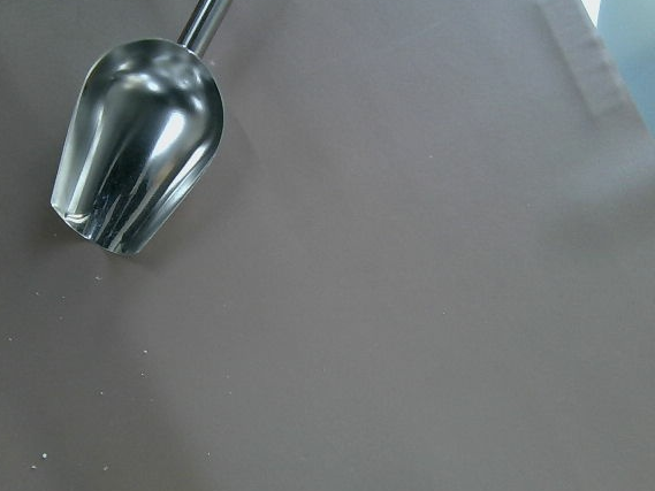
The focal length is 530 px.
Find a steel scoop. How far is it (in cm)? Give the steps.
Pixel: (136, 145)
Opposite edges: (84, 81), (223, 127)
Size in the image = √((223 − 84)² + (127 − 81)²) = 146 px
Physical size ≈ 9.4 cm
Depth = focal length × physical size ÷ size in the image = 530 × 9.4 ÷ 146 = 34.1 cm
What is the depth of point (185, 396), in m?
0.384
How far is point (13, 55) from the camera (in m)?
0.382
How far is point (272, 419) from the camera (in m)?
0.387
